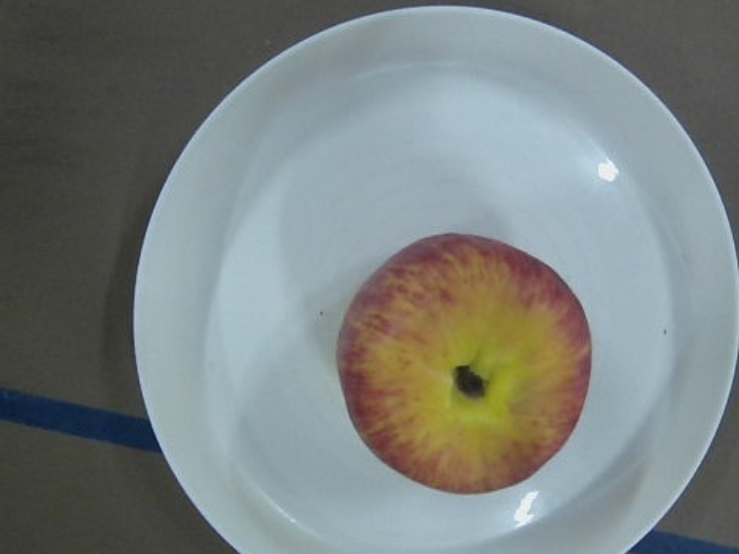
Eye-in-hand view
How distant is the white plate at pixel (306, 170) from the apple at pixel (466, 364)? Use a full sentence.
distance from the apple at pixel (466, 364) to the white plate at pixel (306, 170) is roughly 8.5cm
Next, the distance between the point at (70, 349) and the point at (291, 477). Use a full sentence.
Going straight from the point at (70, 349) to the point at (291, 477) covers 7.9cm.
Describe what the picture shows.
A red and yellow apple sits in a round white dish on a grey-brown surface with a blue strip running across it.
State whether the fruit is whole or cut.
Whole
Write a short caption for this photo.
Red and yellow apple in a white dish
